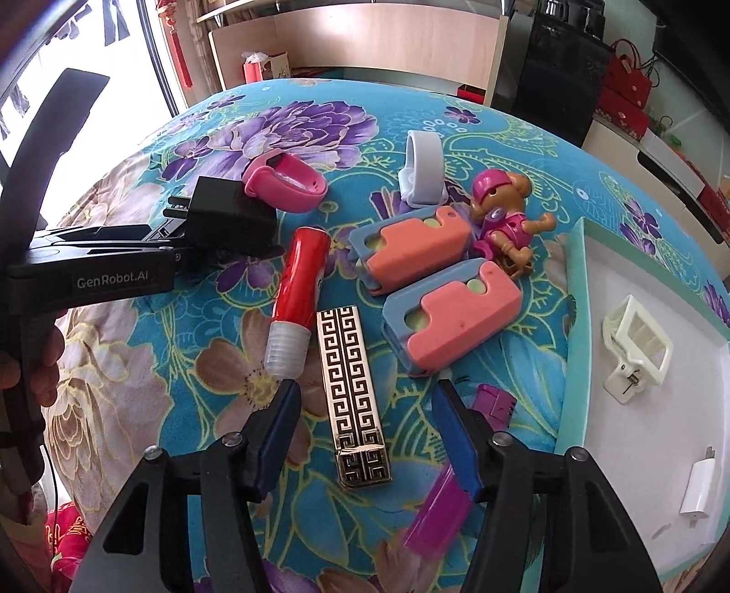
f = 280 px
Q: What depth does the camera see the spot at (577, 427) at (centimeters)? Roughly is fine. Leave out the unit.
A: 9
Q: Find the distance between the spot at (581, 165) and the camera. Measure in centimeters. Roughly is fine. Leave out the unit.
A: 22
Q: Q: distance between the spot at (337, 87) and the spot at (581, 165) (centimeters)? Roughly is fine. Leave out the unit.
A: 34
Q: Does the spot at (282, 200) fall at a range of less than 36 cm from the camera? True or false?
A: true
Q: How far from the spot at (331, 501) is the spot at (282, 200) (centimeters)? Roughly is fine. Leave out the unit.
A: 15
